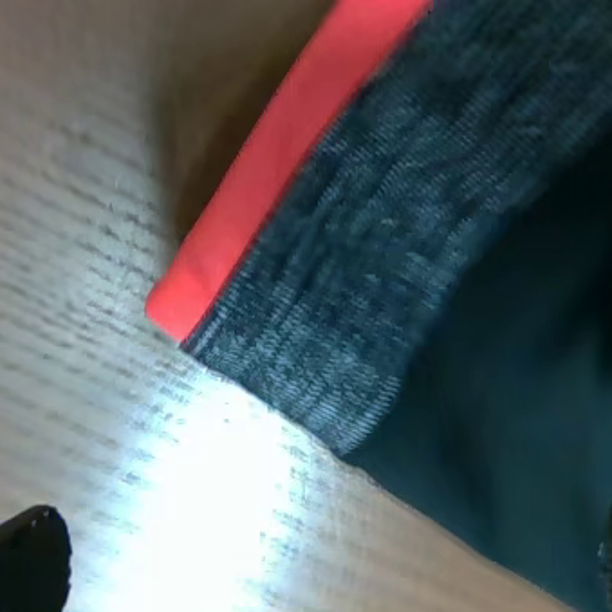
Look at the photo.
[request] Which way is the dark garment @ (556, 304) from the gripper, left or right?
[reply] The answer is right.
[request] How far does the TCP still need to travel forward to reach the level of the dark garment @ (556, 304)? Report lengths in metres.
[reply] Roughly 0.037 m ahead of the tips.
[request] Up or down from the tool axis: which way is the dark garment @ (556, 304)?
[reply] Move the gripper up.
